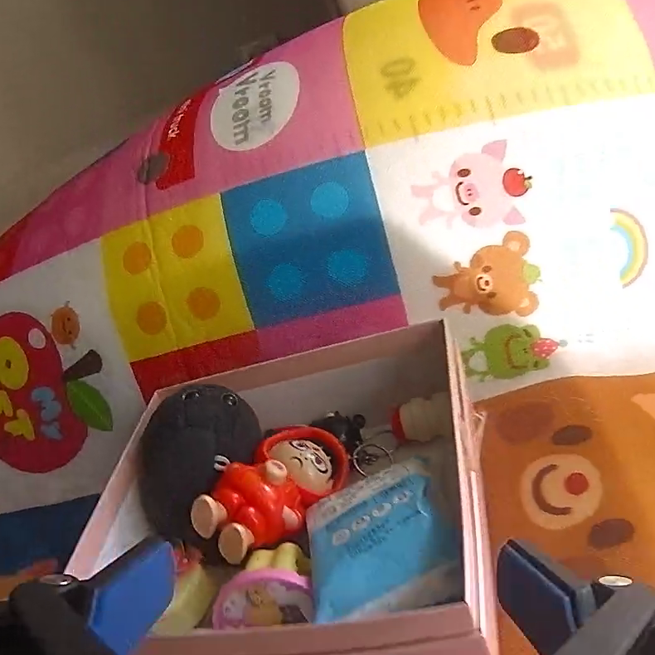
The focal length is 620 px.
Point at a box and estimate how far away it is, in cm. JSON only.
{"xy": [433, 653], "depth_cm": 21.3}
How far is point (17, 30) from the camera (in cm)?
99.1
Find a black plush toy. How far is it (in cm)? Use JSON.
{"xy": [198, 425], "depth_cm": 32.8}
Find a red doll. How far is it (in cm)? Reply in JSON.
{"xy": [258, 504], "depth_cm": 29.2}
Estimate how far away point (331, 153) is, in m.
0.375
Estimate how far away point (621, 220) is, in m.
0.359
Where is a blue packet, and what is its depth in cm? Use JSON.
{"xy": [387, 549], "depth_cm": 25.2}
